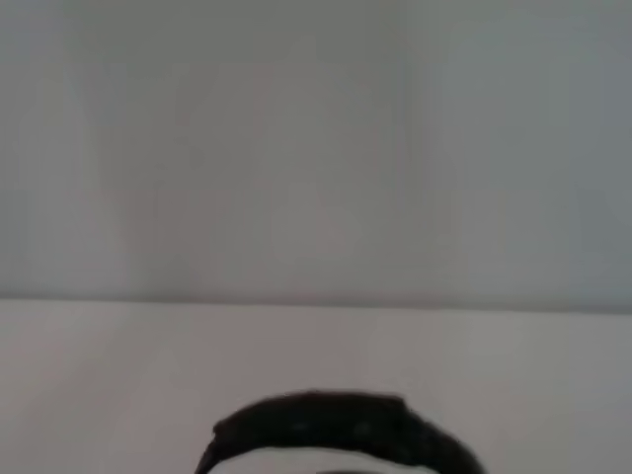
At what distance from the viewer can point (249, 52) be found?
1.427ft

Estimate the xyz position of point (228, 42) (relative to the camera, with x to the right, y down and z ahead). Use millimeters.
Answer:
(-68, -141, 434)

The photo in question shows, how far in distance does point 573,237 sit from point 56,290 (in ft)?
1.618

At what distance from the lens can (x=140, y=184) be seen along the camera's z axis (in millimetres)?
521

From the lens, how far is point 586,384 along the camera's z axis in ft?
1.337

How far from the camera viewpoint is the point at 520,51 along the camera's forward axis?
0.400 meters

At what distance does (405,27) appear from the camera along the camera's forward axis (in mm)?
405

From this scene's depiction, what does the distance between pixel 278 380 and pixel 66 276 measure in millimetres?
284

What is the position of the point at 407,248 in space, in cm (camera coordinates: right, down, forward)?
(7.1, 0.8, 50.2)

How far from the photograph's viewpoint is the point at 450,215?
47.8 centimetres

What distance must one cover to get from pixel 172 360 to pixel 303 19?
27.9cm

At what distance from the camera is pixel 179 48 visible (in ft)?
1.460

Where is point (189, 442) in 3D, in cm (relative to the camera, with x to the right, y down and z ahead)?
(-8.8, 13.4, 39.5)

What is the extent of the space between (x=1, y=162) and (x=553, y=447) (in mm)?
504

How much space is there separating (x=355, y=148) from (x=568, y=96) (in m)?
0.152

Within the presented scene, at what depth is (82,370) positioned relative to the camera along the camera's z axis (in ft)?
1.586

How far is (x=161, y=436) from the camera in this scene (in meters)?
0.404

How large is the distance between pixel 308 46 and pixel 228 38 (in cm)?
5.9
